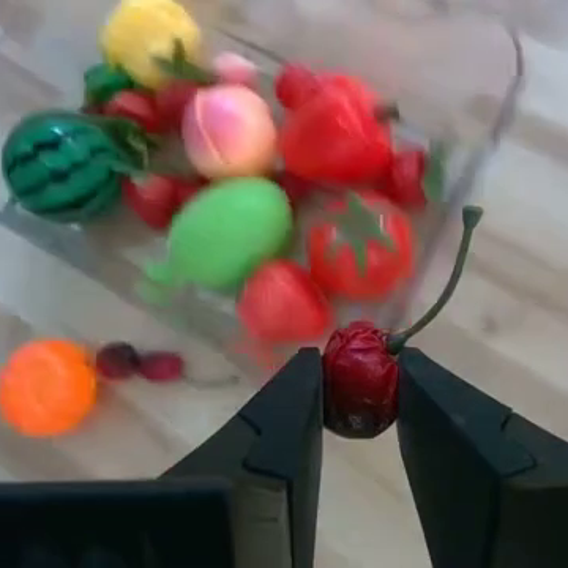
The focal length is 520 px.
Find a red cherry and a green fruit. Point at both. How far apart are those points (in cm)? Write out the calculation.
Red cherry: at (160, 368), depth: about 28.1 cm
Green fruit: at (231, 229), depth: about 25.8 cm
Gap across the image: about 8.5 cm
Depth gap = 28.1 - 25.8 = 2.3 cm
Total distance = sqrt(gap across the image^2 + depth gap^2) = sqrt(8.5^2 + 2.3^2) = 8.8 cm
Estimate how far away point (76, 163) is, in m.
0.269
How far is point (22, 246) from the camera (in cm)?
32.0
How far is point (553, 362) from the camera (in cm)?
27.4
